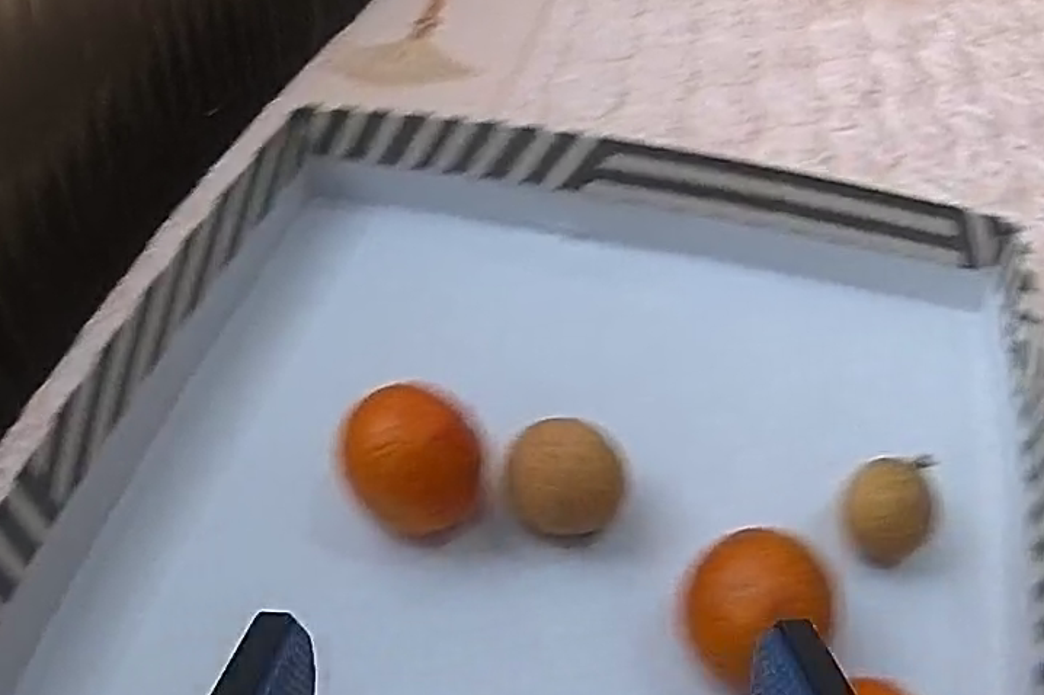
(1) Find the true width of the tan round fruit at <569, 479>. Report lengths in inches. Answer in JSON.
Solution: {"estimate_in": 1.0}
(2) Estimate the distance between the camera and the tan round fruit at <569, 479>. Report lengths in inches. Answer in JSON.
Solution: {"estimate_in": 7.5}
